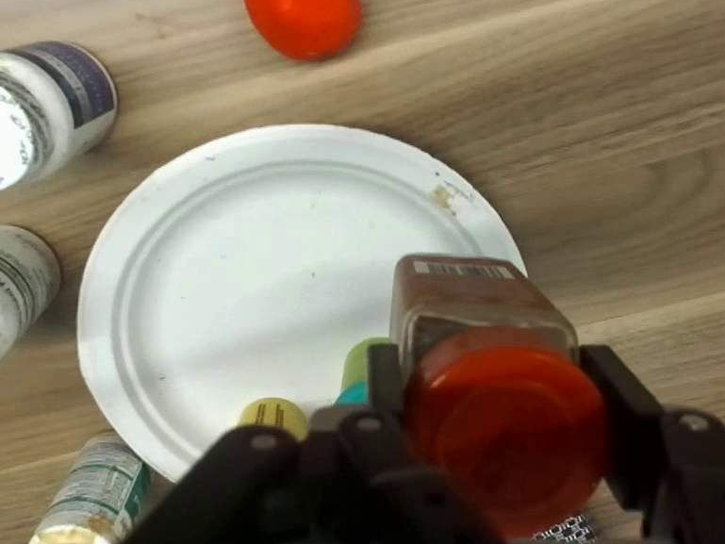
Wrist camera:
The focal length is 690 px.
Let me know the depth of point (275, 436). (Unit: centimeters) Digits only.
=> 11.8
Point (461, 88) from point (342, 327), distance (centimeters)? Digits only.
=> 12.9
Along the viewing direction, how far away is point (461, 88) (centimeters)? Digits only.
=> 30.7
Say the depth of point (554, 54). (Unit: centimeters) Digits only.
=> 30.2
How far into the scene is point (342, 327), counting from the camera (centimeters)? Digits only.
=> 35.0
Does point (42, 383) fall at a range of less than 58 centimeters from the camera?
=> Yes
